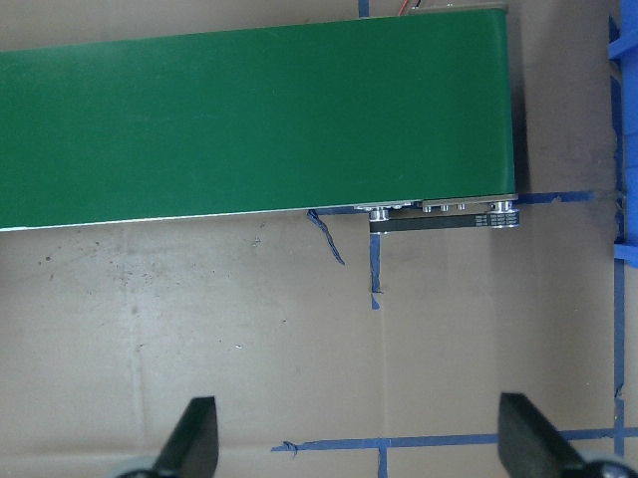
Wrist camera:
**how far away is the spot at pixel (616,48) from the camera in this shot
(Unit: meters)**
0.422 meters.

**how far away is the spot at pixel (252,103) from the camera in this shot
(Unit: meters)**
0.385 meters.

**how far away is the spot at pixel (561,417) from the camera in this shot
(Unit: meters)**
0.464 meters.

**how far away is the spot at pixel (225,421) from the camera in this shot
(Unit: meters)**
0.474 meters.

**how far away is the spot at pixel (178,349) from the camera in this shot
(Unit: meters)**
0.471 meters.

**how far away is the spot at pixel (137,157) from the camera in this shot
(Unit: meters)**
0.389 meters.

**please estimate depth for the spot at pixel (172,94)
(Unit: meters)**
0.387 meters.

**Distance from the spot at pixel (616,48) to the spot at pixel (561,417)? (Unit: meters)**
0.359 meters.

